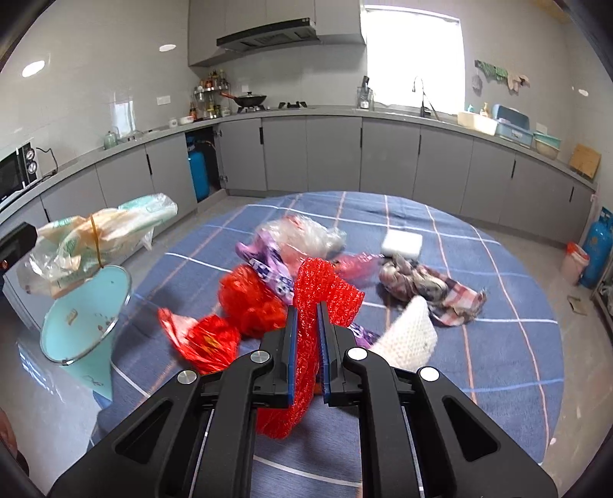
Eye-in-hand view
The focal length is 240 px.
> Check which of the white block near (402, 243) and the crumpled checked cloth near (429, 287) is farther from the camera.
the white block
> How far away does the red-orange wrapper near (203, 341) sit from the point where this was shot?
179 mm
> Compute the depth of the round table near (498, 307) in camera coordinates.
216 mm
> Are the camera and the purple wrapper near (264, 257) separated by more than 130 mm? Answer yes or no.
yes
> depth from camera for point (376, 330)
220 mm
